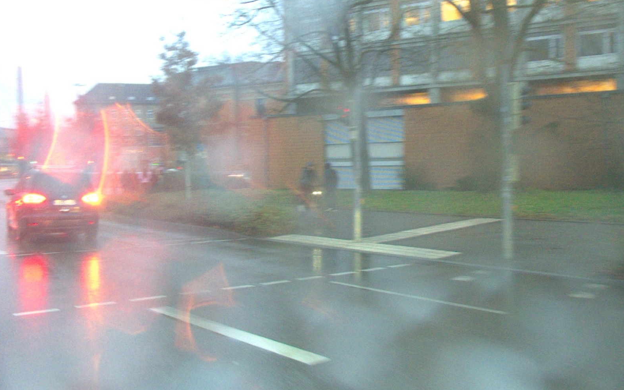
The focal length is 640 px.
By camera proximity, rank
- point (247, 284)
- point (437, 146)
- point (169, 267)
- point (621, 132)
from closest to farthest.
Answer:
point (247, 284)
point (169, 267)
point (621, 132)
point (437, 146)

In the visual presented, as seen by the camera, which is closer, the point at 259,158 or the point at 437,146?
the point at 437,146

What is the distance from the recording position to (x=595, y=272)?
10.2 metres

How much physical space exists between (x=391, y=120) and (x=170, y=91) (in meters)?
20.7

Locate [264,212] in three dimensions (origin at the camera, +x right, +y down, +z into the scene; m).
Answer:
(-1.31, 0.47, 17.61)

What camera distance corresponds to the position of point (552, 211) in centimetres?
1871

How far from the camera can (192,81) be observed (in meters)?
21.5

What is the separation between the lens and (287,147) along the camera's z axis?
43.4 metres

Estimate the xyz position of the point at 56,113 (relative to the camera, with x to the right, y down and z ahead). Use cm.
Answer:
(-1442, -438, 3607)

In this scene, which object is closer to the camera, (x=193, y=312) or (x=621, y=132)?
(x=193, y=312)

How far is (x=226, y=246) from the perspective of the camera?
18201 millimetres

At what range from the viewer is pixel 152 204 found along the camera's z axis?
22966mm

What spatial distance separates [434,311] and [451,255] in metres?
5.32

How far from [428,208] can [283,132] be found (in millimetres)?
23022

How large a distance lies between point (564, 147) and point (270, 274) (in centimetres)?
2619

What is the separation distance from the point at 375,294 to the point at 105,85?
31592mm

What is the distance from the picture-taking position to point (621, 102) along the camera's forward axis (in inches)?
1227

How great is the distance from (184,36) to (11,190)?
19.1m

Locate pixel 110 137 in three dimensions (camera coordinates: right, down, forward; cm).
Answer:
(-1172, -321, 3720)

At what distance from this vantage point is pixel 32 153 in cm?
3581

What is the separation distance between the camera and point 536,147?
33.6 meters

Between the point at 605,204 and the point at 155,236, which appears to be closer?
the point at 605,204

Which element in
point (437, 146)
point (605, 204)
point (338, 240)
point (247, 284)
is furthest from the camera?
point (437, 146)
